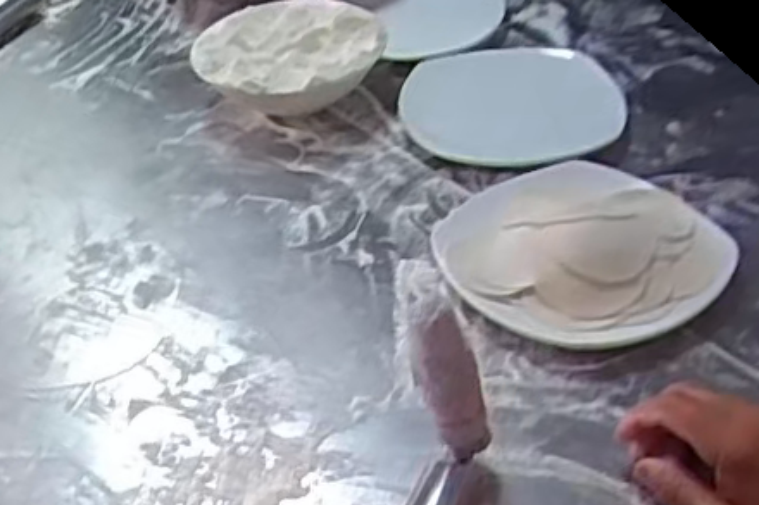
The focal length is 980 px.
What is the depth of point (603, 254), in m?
0.634
